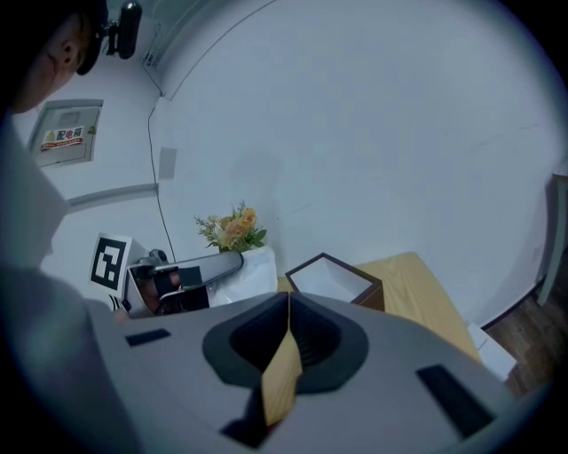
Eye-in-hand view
Query: From this vantage point, how far off is the spot at pixel column 189, row 223 in centimetres? Leave out the unit.
Result: 69.6
Query: How far does the spot at pixel column 173, row 133 sit from the spot at pixel column 189, row 223 in centimetres? Leave out the unit.
Result: 60.8
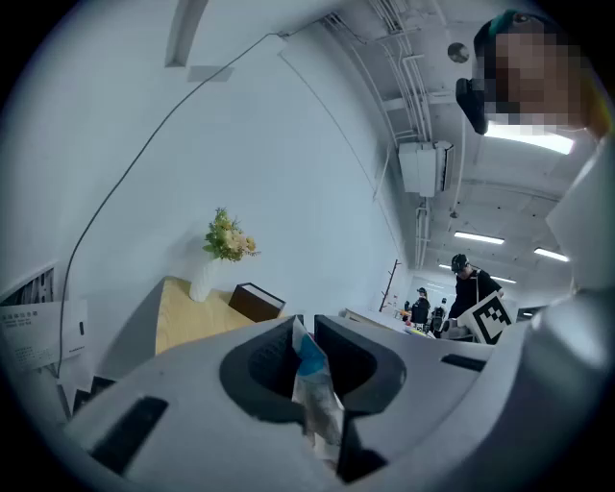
Query: From this vantage point, how far off is the spot at pixel column 308, row 316 in centimetres? Leave out the unit.
Result: 106.9
Query: How far does the spot at pixel column 416, row 325 sit from the spot at pixel column 318, row 209 in centimetres? Leave out the unit.
Result: 152.6
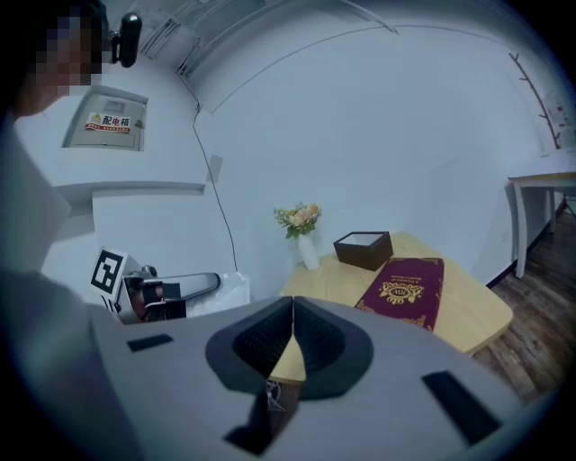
Query: From this vantage point, how far off is the spot at pixel column 271, row 265 in centimetres? Leave out the unit.
Result: 85.3
Query: How far does the spot at pixel column 240, row 185 sit from the spot at pixel column 328, row 220 in centimetres? Leave out the unit.
Result: 59.9
